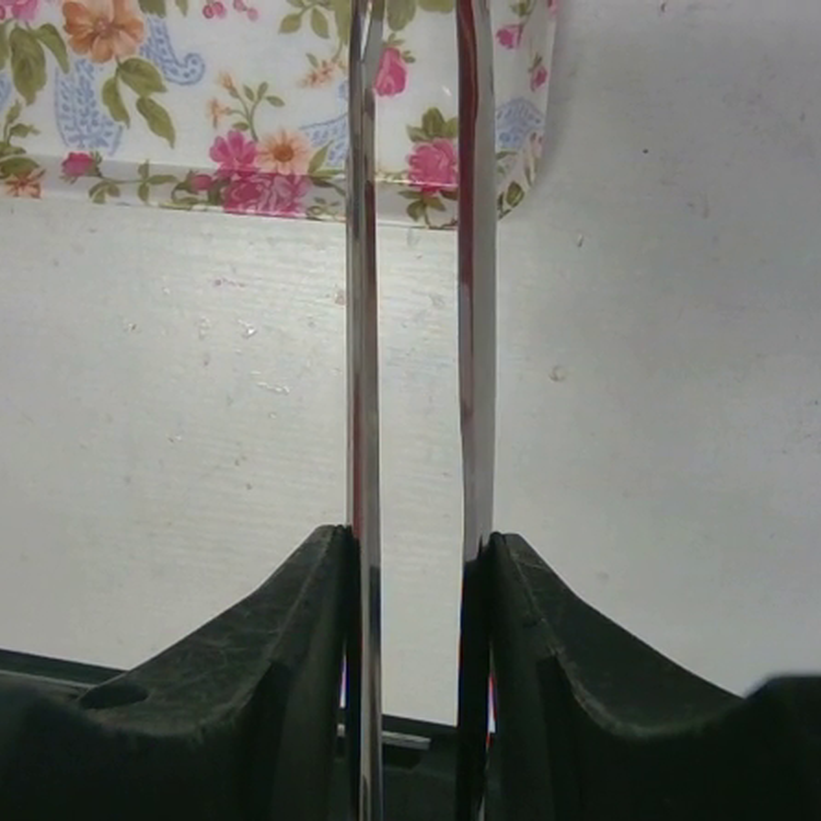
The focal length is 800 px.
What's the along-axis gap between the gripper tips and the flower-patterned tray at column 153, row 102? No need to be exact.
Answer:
approximately 16cm
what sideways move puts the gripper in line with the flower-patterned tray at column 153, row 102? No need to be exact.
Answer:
left: 8cm
